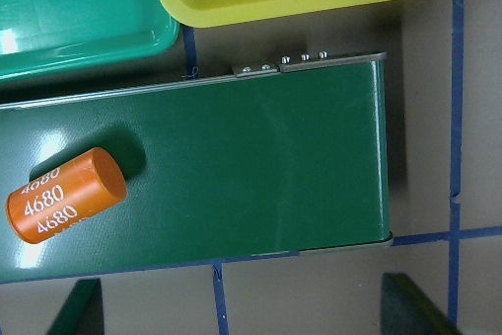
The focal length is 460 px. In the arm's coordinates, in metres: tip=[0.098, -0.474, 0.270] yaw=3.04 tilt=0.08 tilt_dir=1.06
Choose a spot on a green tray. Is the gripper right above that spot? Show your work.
Green tray: pixel (263, 164)
Spot straight below the gripper: (228, 145)
Gap right in the picture ≈ 0.028 m
Gap up in the picture ≈ -0.015 m
Picture right, in the arm's axes = (cos(yaw), sin(yaw)) = (cos(3.04), sin(3.04)) = (-0.995, 0.101)
Picture up, in the arm's axes = (-sin(yaw), cos(yaw)) = (-0.101, -0.995)
Move = gap right × picture right + gap up × picture up = 0.028 × (-0.995, 0.101) + (-0.015) × (-0.101, -0.995) = (-0.026, 0.018) m
Target = tip + move = (0.098, -0.474) + (-0.026, 0.018) = (0.072, -0.456) m
Distance to move = √((-0.026)² + 0.018²) = 0.032 m
Lined up (within 0.02 m)? 0.032 ≥ 0.02, so no
